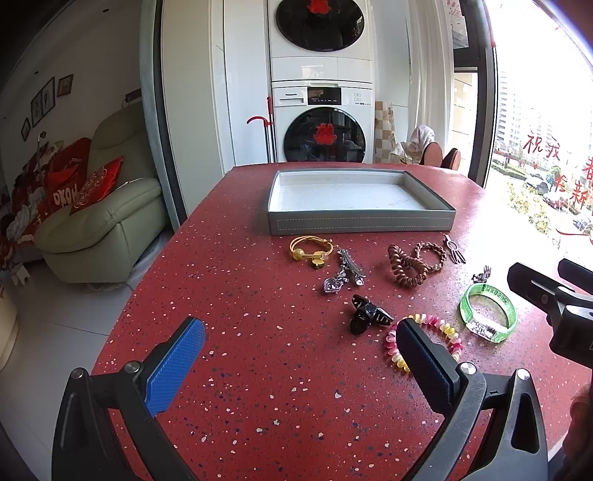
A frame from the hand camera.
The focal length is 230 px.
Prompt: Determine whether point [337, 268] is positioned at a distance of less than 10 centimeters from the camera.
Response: no

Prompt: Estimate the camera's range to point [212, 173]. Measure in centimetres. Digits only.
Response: 104.5

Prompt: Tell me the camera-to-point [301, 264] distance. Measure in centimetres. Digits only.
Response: 26.7

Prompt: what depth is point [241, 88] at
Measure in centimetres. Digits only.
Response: 104.0

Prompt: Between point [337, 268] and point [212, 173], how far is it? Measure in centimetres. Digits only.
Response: 101.3

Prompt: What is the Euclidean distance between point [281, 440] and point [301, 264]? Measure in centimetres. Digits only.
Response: 18.9

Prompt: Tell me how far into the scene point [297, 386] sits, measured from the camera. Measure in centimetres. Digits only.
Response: 15.0

